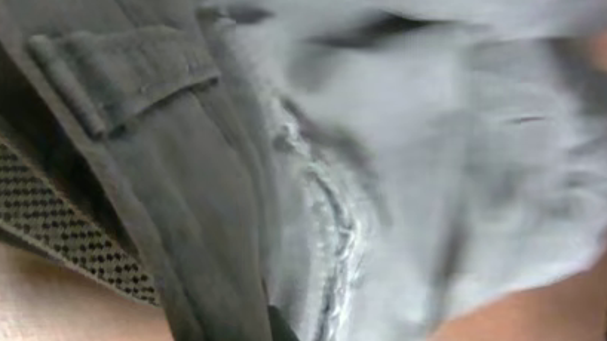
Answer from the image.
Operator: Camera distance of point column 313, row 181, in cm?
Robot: 27.3 centimeters.
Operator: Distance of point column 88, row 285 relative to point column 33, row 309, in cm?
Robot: 2.4 centimeters.
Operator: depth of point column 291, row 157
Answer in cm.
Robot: 26.1 centimeters.
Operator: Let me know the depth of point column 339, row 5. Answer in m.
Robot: 0.290 meters.
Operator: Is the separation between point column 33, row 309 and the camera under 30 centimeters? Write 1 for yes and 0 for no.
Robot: 1
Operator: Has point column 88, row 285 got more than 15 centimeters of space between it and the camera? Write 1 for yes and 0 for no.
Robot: 1
